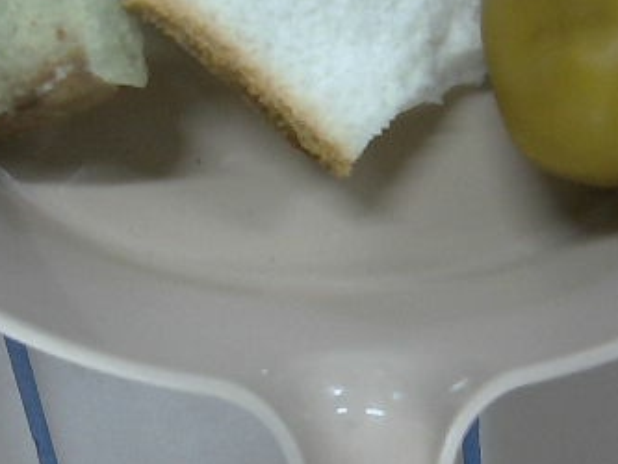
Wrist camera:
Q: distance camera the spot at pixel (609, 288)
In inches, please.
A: 7.3 inches
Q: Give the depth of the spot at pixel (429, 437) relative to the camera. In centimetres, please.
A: 15.6 centimetres
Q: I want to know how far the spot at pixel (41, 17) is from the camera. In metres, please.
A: 0.198 metres
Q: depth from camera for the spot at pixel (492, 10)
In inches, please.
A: 7.9 inches
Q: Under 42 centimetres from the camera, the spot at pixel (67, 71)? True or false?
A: true
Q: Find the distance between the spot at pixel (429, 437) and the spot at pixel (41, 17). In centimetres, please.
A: 12.5 centimetres
